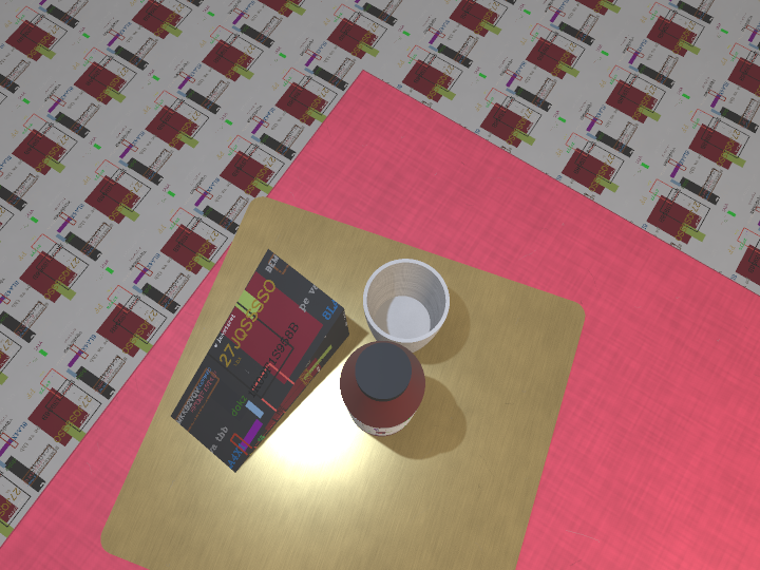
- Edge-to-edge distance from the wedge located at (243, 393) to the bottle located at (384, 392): 2.7 cm
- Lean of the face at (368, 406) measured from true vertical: 21 degrees
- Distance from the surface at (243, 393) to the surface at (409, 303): 14.4 cm
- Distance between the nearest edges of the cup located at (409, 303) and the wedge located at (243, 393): 1.3 cm
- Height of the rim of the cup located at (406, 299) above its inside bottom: 7.1 cm
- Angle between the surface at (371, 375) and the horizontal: 0 degrees
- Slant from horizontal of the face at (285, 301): 33 degrees
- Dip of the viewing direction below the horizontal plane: 74 degrees
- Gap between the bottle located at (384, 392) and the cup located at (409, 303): 0.8 cm
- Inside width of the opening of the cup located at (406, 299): 5.4 cm
